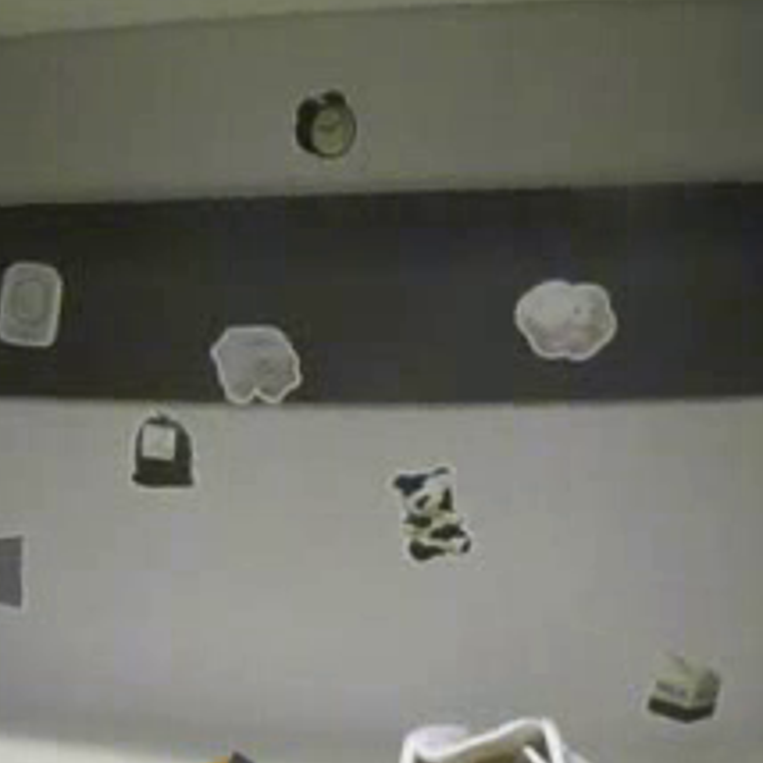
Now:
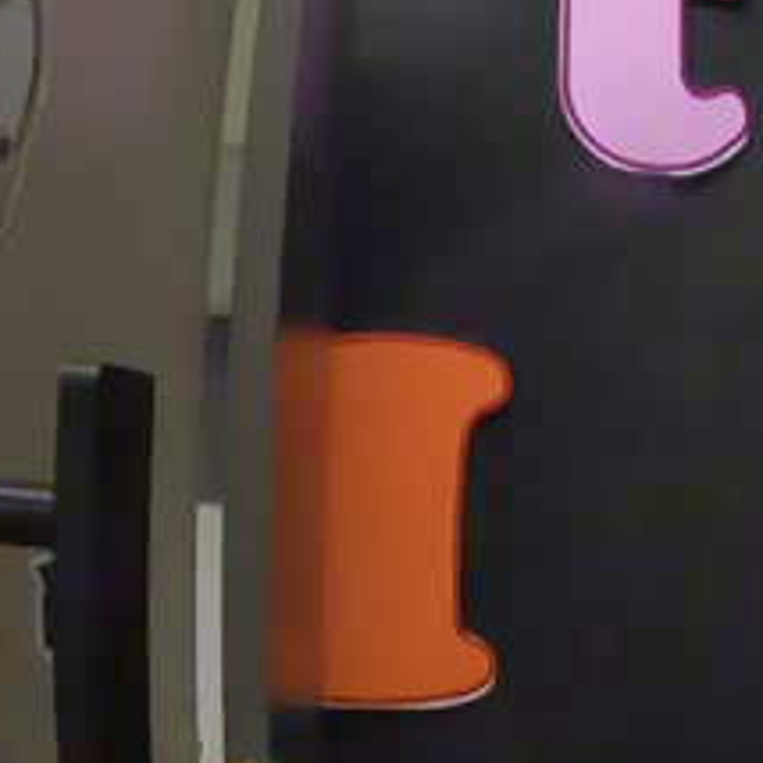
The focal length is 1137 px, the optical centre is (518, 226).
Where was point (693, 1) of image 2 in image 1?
out of view
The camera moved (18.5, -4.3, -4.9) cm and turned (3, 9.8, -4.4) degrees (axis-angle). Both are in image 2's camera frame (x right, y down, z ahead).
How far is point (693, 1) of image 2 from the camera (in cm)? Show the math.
In image 1: out of view, so can't triangulate
Estimated depth ≈ 89.8 cm
